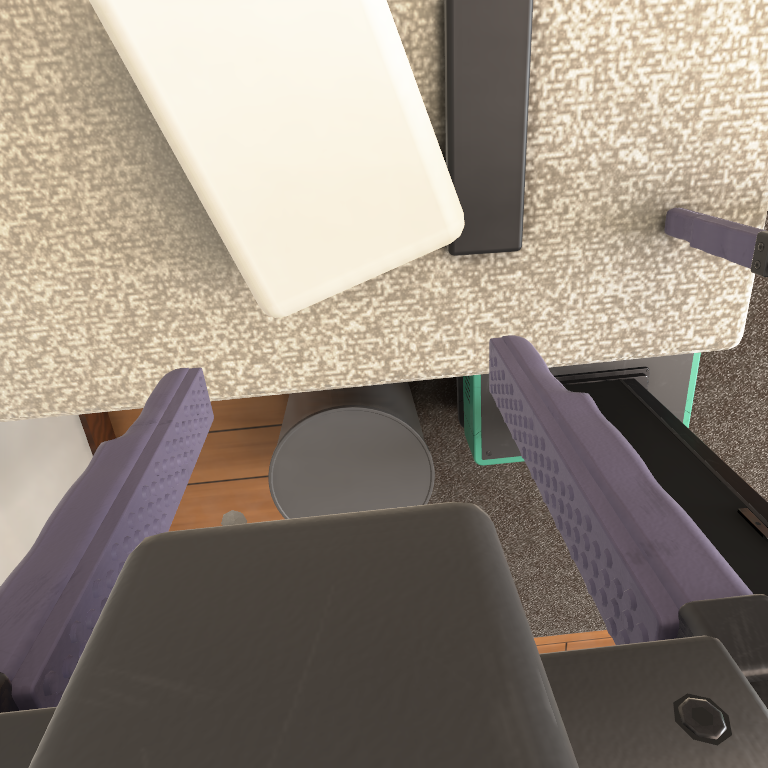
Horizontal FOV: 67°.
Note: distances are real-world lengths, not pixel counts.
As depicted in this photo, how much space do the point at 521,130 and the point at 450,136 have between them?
4.4 centimetres

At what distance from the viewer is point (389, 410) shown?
971 mm

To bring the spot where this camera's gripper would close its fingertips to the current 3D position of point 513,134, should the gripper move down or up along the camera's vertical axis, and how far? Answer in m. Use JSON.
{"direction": "up", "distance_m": 0.152}

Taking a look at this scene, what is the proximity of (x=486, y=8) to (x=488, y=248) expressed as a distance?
0.445 ft

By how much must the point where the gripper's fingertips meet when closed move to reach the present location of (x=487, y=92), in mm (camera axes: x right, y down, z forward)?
(72, -172, 178)

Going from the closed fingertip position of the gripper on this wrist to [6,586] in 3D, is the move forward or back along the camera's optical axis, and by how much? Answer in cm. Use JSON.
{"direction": "back", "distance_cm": 7.8}

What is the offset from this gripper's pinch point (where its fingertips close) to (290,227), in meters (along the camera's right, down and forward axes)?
(-0.036, -0.076, 0.121)

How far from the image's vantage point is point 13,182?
0.36 meters

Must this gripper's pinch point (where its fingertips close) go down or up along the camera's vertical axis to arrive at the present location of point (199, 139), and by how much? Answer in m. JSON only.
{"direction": "up", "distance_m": 0.112}

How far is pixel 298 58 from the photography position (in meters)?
0.26

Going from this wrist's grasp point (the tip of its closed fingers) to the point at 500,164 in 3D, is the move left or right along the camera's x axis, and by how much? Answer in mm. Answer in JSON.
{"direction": "right", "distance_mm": 83}

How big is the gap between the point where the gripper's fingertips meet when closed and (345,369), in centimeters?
26.5

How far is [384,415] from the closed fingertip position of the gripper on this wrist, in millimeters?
780

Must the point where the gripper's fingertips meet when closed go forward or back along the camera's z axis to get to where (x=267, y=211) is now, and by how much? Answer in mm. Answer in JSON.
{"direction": "forward", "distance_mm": 117}

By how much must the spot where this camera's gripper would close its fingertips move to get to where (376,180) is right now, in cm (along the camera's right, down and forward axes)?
(0.6, -9.7, 11.4)

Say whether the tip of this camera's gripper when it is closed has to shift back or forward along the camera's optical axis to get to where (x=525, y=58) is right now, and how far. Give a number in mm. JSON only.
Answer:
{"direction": "forward", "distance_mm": 172}

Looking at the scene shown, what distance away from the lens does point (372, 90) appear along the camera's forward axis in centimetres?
26.6

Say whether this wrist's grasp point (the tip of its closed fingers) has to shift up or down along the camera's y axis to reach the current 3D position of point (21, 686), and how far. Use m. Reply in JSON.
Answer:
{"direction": "down", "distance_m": 0.041}

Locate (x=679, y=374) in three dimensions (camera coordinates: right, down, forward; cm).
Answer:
(51.3, -1.7, 101.1)

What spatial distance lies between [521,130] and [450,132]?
1.72 inches
